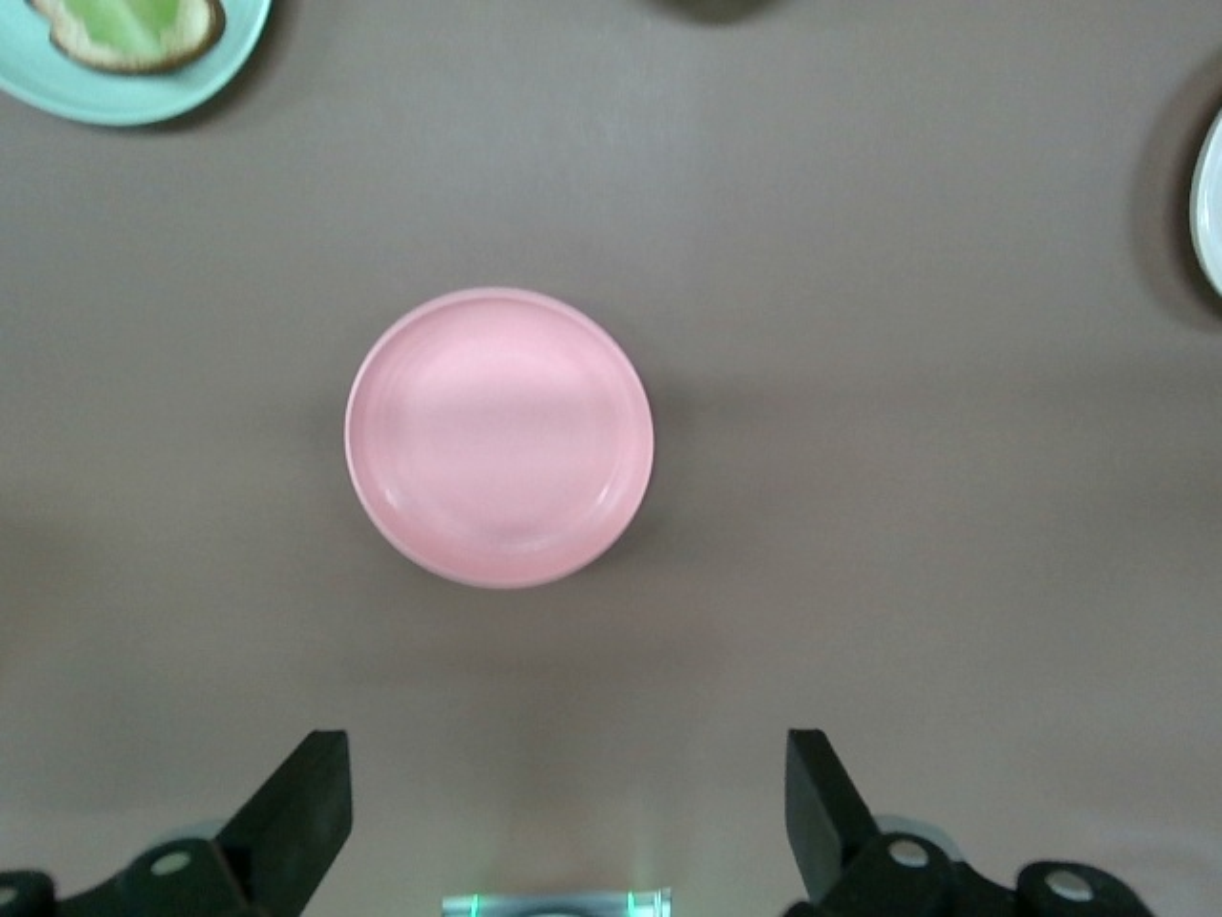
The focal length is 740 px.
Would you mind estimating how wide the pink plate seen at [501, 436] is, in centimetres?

19.7

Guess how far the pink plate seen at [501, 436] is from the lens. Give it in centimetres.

49.4

